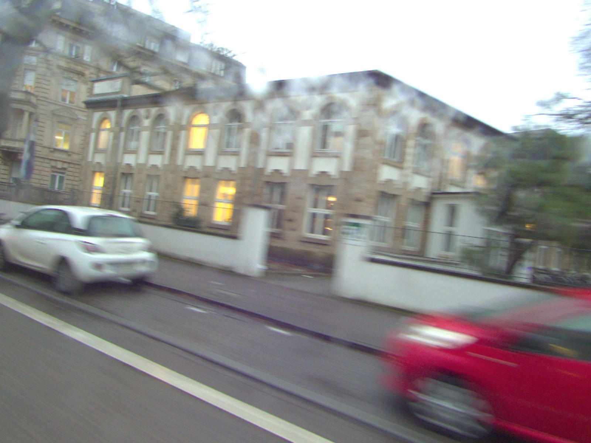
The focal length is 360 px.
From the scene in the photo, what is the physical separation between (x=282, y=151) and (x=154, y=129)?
30.5ft

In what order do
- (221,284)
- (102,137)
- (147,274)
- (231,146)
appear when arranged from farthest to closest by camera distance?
1. (102,137)
2. (231,146)
3. (221,284)
4. (147,274)

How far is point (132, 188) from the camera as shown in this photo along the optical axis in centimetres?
2333

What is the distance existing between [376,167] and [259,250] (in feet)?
24.3

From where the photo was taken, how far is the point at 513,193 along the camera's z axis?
36.2 feet

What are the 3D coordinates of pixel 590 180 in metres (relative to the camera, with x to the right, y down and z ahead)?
(8.78, -1.18, 11.15)

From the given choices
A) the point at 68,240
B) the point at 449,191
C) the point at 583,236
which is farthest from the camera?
the point at 449,191

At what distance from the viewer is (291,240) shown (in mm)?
16462

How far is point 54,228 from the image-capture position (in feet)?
21.7

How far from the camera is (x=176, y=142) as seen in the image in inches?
806

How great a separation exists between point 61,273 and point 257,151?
1243 centimetres

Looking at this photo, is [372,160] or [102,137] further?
[102,137]

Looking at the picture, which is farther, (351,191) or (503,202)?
(351,191)

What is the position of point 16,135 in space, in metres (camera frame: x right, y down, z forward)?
(-23.93, -7.09, 30.82)

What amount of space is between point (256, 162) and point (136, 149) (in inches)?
372

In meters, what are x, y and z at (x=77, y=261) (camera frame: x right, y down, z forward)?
(-3.74, 0.67, 6.14)

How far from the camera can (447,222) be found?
1695 cm

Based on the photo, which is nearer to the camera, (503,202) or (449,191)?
(503,202)

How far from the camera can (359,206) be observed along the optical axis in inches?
590

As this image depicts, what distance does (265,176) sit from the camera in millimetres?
17439

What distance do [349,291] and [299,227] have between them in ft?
26.1

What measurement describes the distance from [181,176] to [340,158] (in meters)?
9.38

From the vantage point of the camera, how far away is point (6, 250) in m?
7.09
